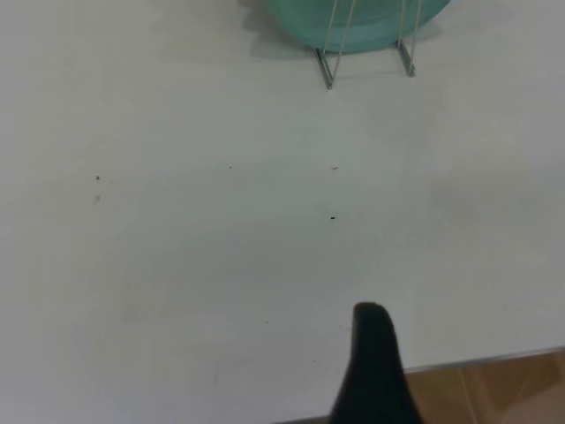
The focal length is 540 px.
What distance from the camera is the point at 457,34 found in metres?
0.571

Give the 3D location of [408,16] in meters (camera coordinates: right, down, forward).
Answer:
(0.118, -0.199, 0.537)

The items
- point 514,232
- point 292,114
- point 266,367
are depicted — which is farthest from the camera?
point 292,114

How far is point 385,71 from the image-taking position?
0.548 metres

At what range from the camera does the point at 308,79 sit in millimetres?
543

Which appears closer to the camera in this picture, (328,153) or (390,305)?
(390,305)

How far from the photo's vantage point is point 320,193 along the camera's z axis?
1.581ft

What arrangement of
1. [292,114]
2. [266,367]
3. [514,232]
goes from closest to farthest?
1. [266,367]
2. [514,232]
3. [292,114]

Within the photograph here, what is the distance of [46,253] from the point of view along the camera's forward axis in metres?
0.456

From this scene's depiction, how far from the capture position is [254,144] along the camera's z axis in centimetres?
50.6

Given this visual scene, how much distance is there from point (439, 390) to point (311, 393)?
0.097 meters

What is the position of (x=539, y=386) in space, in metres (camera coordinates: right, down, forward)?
(0.190, 0.128, 0.414)

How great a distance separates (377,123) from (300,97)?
0.261ft

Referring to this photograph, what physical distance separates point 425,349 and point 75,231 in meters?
0.304

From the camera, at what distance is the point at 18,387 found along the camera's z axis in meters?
0.406

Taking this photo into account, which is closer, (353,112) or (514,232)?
(514,232)

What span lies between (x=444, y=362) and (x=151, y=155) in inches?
12.17

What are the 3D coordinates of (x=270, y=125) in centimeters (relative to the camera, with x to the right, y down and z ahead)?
(-1.7, -8.9, 51.6)

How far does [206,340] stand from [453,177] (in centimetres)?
25.9

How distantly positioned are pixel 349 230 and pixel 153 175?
183 mm

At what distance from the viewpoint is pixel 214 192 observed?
1.582ft

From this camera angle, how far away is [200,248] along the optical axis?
1.498 feet

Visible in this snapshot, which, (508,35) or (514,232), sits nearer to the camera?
(514,232)
